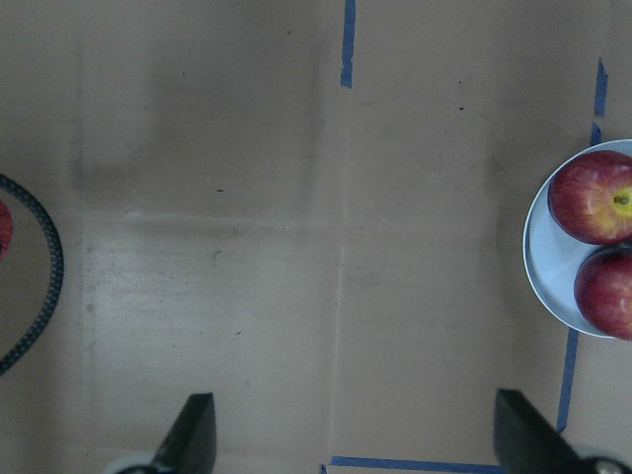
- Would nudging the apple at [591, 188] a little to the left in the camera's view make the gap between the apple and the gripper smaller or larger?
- Smaller
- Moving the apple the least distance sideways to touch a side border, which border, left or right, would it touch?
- Right
